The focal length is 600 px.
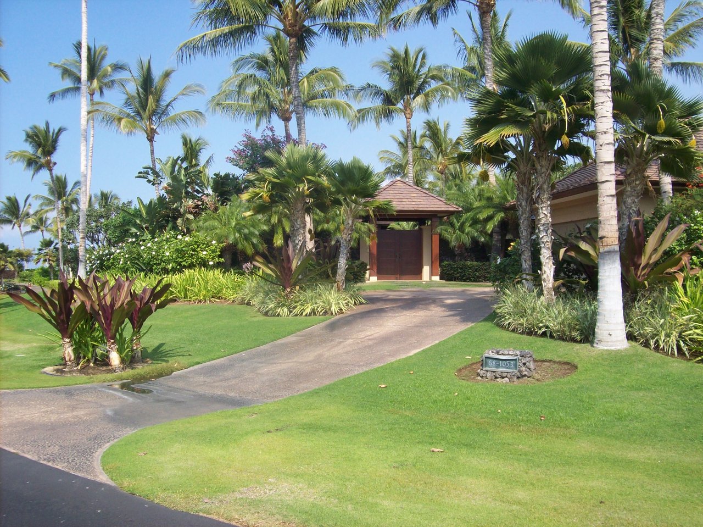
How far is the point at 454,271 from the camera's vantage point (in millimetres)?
27812

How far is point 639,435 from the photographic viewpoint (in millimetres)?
6375

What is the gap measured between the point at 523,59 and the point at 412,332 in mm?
5959

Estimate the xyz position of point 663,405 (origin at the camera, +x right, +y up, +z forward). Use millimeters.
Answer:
(3753, -1706, 7230)

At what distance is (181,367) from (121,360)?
111cm

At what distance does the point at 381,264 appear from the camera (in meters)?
28.0

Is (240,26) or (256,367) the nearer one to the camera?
(256,367)

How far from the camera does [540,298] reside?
11.9 meters

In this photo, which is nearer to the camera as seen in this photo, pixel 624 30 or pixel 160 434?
pixel 160 434

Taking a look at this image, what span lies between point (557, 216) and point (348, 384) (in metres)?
14.5

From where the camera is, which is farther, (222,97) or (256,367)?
(222,97)

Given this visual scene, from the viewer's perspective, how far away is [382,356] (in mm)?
11398

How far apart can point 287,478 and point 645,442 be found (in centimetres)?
368

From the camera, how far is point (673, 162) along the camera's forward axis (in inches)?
465

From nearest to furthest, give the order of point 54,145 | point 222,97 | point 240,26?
point 240,26
point 222,97
point 54,145

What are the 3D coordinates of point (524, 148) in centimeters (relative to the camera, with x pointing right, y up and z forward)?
(355, 236, 1231)

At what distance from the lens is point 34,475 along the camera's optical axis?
549cm

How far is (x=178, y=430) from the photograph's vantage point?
704 cm

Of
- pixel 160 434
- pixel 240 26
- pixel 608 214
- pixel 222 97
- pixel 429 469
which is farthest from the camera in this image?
pixel 222 97

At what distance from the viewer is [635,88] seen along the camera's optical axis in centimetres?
1105

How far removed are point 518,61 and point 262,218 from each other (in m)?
14.7

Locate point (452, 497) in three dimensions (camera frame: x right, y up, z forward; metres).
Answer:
(0.80, -1.86, 4.77)

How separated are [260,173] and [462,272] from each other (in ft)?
42.8
